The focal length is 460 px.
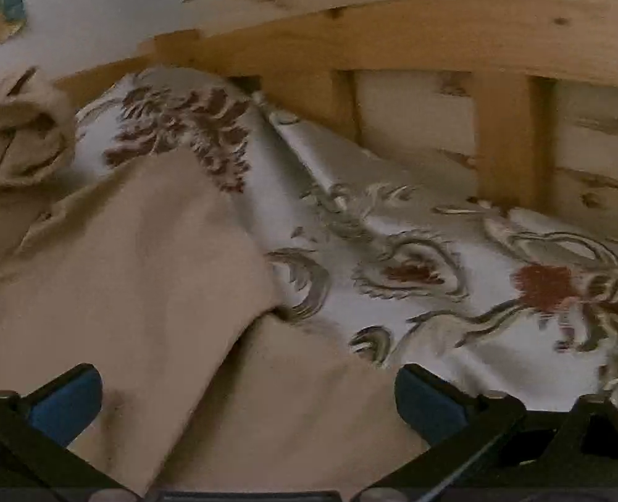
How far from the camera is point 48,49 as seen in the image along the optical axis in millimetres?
550

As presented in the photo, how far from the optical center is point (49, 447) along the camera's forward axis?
0.208 feet

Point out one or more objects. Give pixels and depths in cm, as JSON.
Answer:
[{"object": "wooden bed rail", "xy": [491, 35], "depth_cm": 25.2}, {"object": "floral bedsheet", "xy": [460, 263], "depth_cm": 21.8}, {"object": "beige hooded jacket", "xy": [133, 263], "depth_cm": 30.6}]

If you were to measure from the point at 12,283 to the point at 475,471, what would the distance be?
1.247 ft

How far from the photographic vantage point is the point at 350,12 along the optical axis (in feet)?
1.099

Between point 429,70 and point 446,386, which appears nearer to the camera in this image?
point 446,386

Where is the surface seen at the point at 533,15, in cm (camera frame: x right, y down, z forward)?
(13.6, -13.6, 22.3)

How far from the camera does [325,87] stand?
1.305 feet

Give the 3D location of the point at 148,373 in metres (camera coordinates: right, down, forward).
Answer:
(-0.087, 0.068, 0.236)

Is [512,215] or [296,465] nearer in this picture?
[296,465]

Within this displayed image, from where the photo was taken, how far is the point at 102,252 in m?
0.320

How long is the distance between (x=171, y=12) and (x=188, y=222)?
19.66 inches

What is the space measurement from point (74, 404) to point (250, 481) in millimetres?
92

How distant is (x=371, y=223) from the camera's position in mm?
292

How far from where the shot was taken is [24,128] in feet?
1.088

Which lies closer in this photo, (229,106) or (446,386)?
(446,386)

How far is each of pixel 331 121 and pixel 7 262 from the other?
0.314m

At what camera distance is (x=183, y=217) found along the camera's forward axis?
326mm
